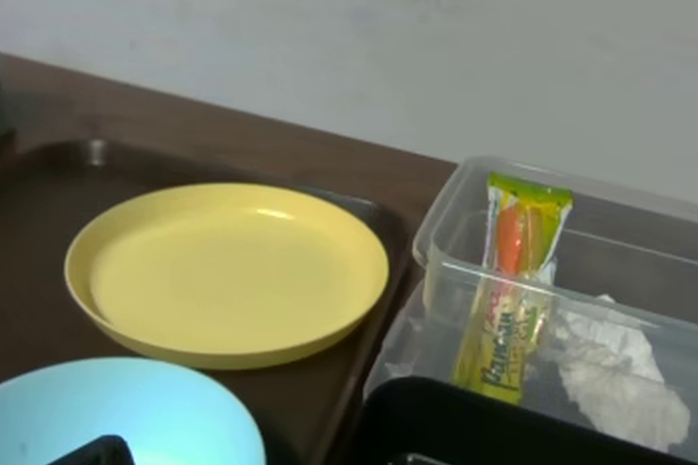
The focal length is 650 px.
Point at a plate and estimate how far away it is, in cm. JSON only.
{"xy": [230, 274], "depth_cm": 40.3}
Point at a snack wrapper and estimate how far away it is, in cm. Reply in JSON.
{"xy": [531, 206], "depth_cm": 35.0}
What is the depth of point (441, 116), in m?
0.599
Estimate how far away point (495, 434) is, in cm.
29.1
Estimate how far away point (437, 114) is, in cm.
59.9
